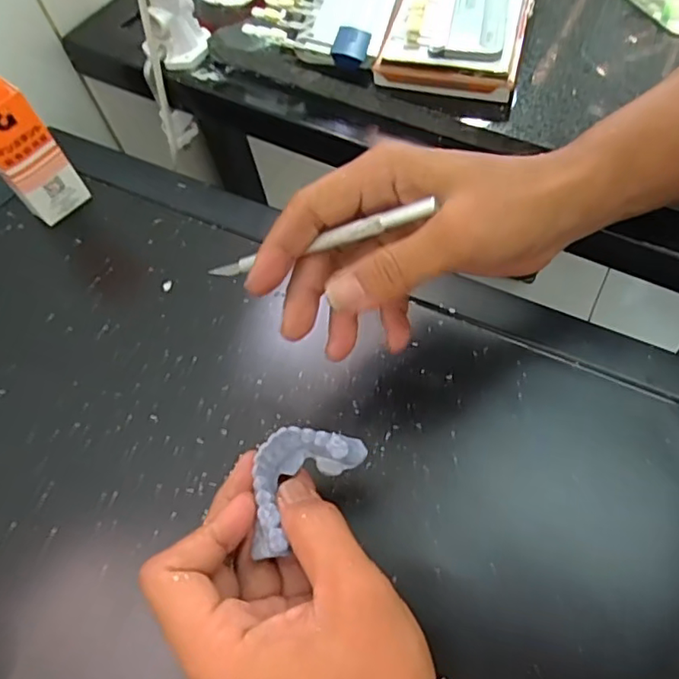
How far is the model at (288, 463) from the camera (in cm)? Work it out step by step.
Endpoints: (354, 438), (253, 560)
Physical size ≈ 7.5 cm
Size in the image = sqrt((354 - 253)^2 + (560 - 438)^2) = 158 px
Focal length ≈ 590 px
Depth = focal length * physical size / size in the image = 590 * 7.5 / 158 = 28.0 cm
